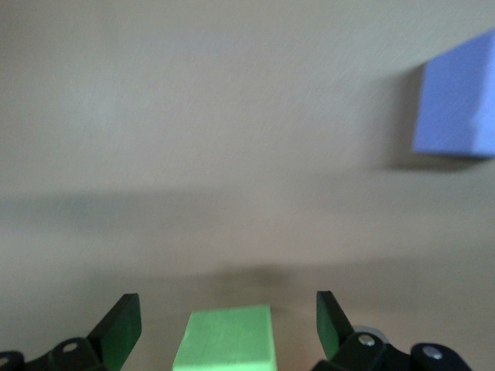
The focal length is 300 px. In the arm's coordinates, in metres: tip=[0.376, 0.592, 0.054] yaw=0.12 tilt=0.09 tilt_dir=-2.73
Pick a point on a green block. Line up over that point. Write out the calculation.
Green block: at (227, 338)
Spot straight below the gripper: (240, 256)
Offset right in the picture ≈ -0.002 m
Offset up in the picture ≈ -0.023 m
Picture right, in the arm's axes = (cos(yaw), sin(yaw)) = (cos(0.12), sin(0.12)) = (0.993, 0.120)
Picture up, in the arm's axes = (-sin(yaw), cos(yaw)) = (-0.120, 0.993)
Move = offset right · picture right + offset up · picture up = -0.002 · (0.993, 0.120) + (-0.023) · (-0.120, 0.993) = (0.001, -0.023) m
Goal = tip + move = (0.376, 0.592) + (0.001, -0.023) = (0.377, 0.569) m
Length of the move = √(0.001² + (-0.023)²) = 0.023 m
Lined up already (within 0.02 m)? 0.023 ≥ 0.02, so no
